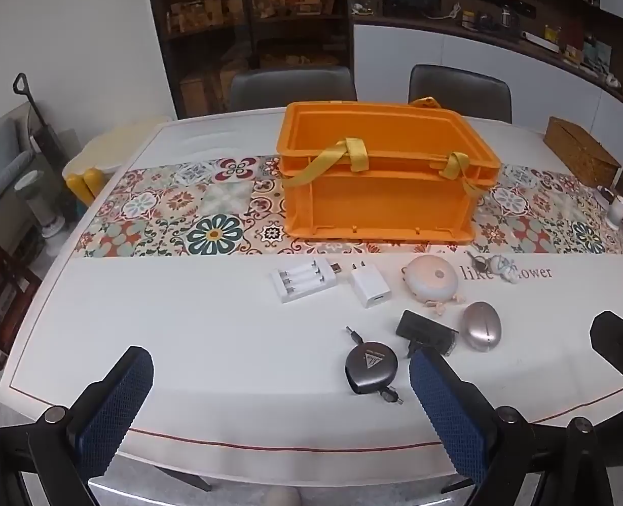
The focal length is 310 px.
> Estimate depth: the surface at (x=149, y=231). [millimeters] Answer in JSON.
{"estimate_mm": 487}
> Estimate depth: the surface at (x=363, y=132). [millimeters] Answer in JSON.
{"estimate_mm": 499}
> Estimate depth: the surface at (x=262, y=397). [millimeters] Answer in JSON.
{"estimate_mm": 298}
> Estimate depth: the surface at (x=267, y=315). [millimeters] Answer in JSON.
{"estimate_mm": 370}
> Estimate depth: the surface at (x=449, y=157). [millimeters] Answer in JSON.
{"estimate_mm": 337}
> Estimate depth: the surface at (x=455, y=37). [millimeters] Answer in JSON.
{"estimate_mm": 1002}
